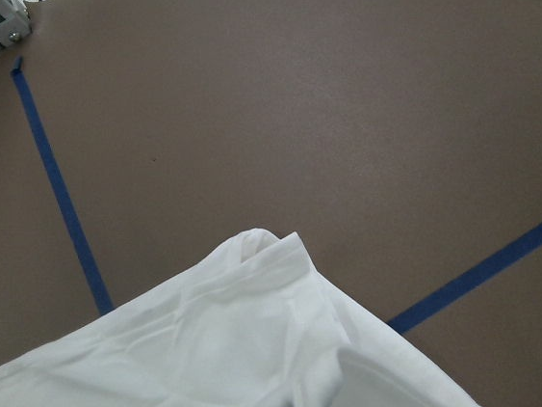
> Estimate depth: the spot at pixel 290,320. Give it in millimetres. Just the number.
259
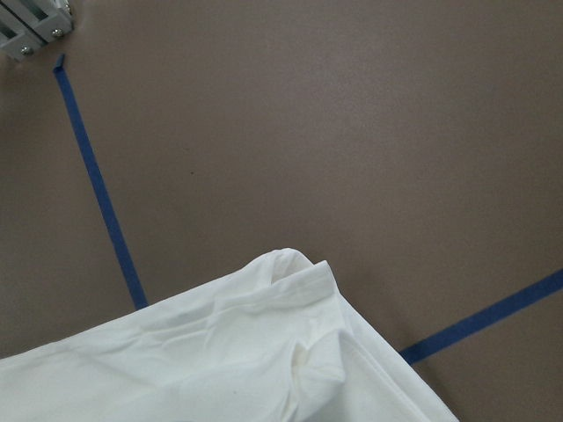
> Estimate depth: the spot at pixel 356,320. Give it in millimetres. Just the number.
265
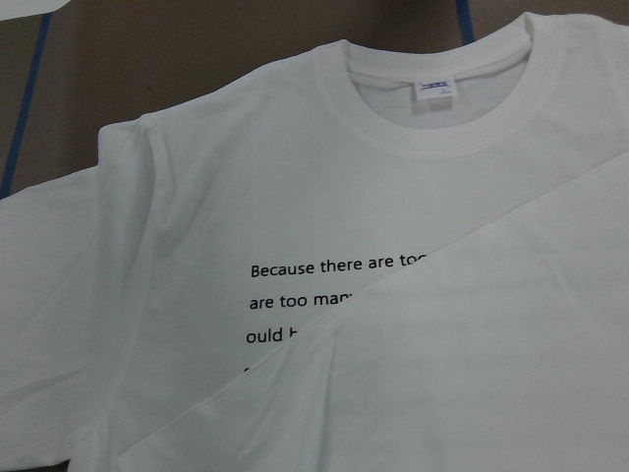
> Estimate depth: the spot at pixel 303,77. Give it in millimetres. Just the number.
383
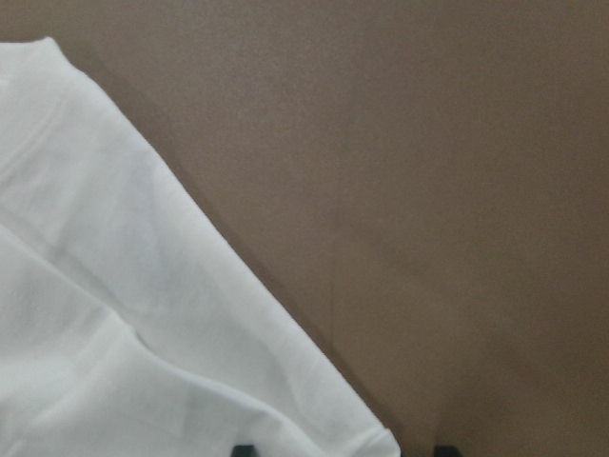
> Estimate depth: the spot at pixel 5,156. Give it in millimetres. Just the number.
173
